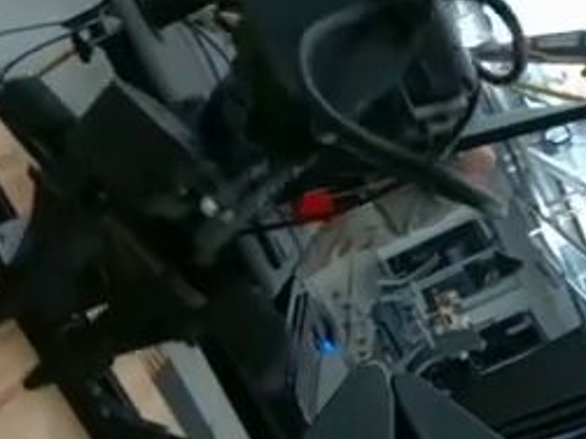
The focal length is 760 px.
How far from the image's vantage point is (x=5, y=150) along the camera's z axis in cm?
84.6

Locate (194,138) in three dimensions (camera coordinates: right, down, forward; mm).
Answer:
(-43, -35, 345)

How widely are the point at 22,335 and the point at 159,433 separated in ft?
0.53

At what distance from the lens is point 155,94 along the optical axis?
3.538ft

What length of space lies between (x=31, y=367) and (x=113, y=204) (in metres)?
0.41

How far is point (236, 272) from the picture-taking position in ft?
1.15

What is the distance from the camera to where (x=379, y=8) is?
0.30 m

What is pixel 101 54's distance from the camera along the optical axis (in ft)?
3.74

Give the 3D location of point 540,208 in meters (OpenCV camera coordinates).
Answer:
(1.580, -0.062, 4.758)

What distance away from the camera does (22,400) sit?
0.66 metres

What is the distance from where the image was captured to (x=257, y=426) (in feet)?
3.48

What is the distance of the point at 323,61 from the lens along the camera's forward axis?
297 mm

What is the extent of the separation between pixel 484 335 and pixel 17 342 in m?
4.22

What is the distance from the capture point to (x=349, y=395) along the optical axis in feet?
0.31

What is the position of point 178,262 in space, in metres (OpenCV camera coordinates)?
(-0.051, 0.020, 0.346)
